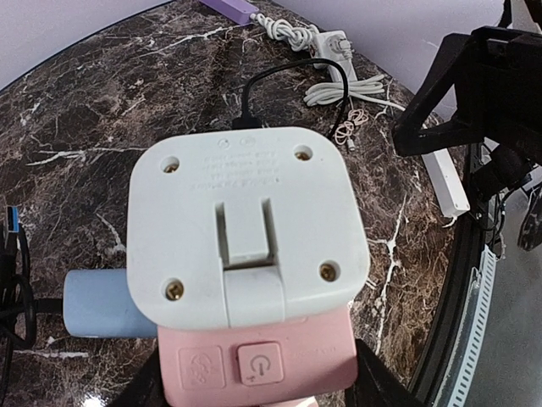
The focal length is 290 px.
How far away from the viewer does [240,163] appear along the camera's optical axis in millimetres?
81

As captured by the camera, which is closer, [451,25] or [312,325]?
[312,325]

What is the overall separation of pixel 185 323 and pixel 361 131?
1.469 feet

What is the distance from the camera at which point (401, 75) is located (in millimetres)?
629

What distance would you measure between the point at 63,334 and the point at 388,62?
2.660 feet

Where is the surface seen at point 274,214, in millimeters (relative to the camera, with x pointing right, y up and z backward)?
(3, -3, -76)

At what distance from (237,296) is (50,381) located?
271 millimetres

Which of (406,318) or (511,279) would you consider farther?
(511,279)

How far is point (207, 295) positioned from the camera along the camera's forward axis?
67 mm

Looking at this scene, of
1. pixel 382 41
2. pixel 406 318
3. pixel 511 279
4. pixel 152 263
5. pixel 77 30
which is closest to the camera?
pixel 152 263

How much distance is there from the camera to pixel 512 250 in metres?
0.449

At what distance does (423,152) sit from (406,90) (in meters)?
0.547

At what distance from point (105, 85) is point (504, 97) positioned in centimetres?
44.5

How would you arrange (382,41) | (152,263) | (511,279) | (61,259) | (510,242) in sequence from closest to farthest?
(152,263), (61,259), (511,279), (510,242), (382,41)

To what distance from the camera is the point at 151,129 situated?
33.9cm

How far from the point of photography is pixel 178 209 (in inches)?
2.94

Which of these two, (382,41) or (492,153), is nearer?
(492,153)

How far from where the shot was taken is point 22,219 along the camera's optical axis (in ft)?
0.796

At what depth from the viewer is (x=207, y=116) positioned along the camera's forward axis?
372 mm

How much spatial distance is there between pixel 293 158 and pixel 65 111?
1.232 ft

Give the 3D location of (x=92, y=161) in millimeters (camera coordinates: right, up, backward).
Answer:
(-200, 50, -297)

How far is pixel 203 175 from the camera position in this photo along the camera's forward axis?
0.259ft

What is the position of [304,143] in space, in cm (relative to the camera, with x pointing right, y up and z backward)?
(1.2, 1.8, -8.6)
